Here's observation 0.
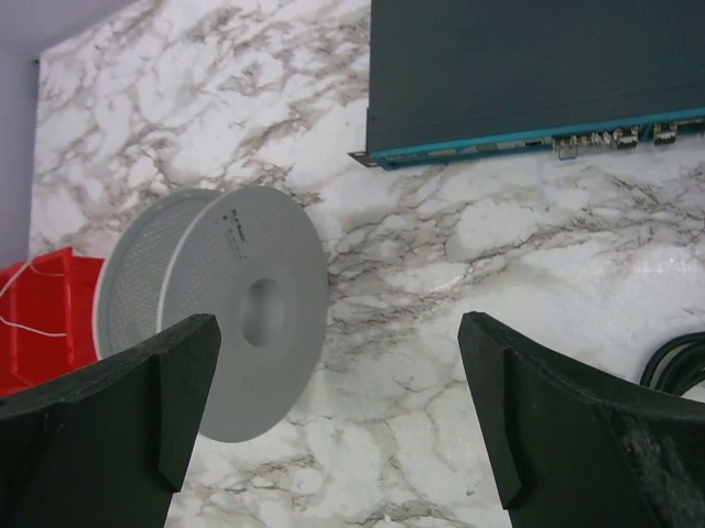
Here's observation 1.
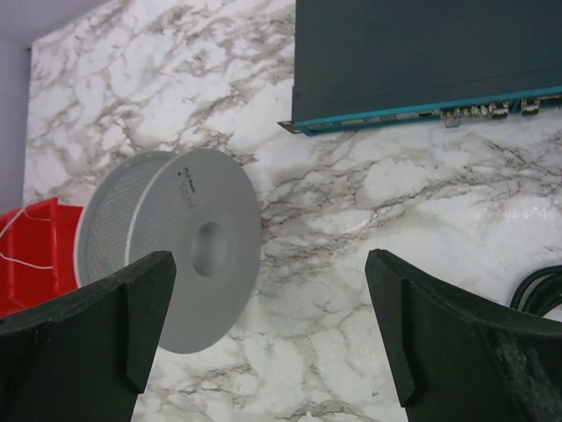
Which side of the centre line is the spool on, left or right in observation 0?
left
